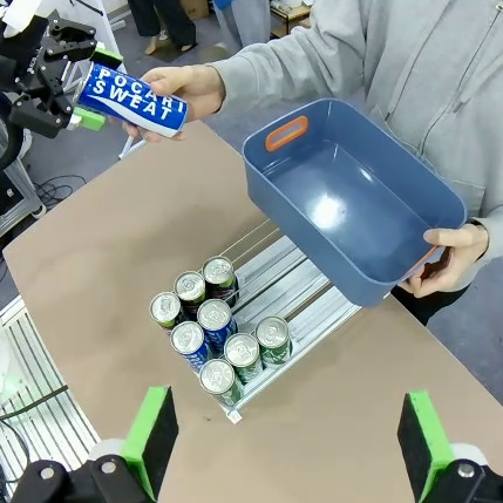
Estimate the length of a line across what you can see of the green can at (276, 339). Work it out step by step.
Actual size ≈ 4.7 cm
Opposite edges: (259, 344), (290, 337)
Size in pixels = √((290 - 259)² + (344 - 337)²) = 32 px
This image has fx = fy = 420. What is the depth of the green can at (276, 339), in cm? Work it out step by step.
Distance = focal length · actual size / size in pixels = 420 · 4.7 / 32 = 61.7 cm
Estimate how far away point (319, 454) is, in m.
0.673
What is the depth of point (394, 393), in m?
0.712
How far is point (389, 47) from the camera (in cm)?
55.7
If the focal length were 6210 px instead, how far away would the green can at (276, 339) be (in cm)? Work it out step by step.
Distance = focal length · actual size / size in pixels = 6210 · 4.7 / 32 = 912.1 cm
